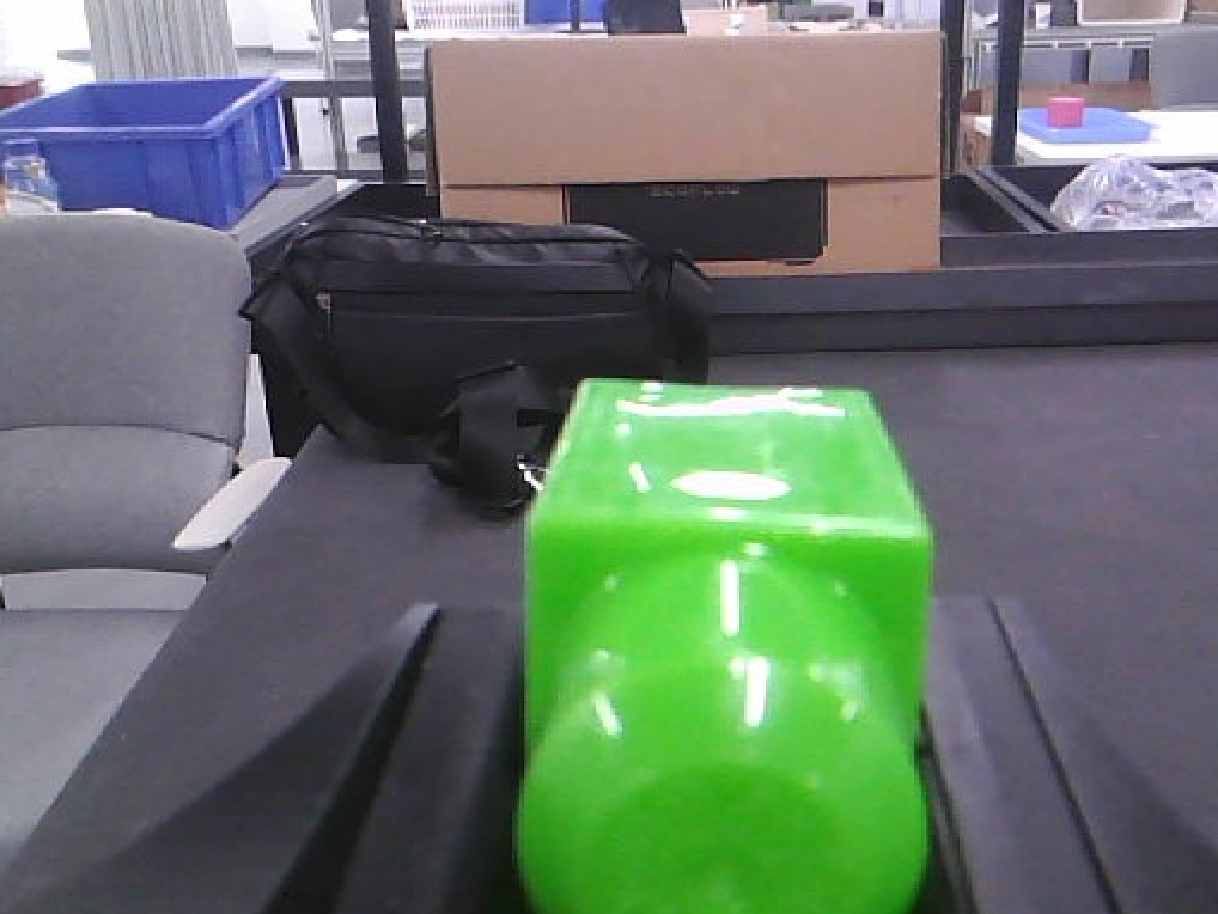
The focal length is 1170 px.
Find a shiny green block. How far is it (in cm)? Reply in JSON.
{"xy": [726, 778], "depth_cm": 7.5}
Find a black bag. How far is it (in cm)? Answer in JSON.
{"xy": [472, 333], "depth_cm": 90.5}
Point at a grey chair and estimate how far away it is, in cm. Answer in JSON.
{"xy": [87, 384], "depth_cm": 130.3}
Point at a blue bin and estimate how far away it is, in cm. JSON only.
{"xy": [132, 147], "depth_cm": 156.1}
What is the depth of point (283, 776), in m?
0.080
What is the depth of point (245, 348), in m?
1.290
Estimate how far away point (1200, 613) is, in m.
0.659
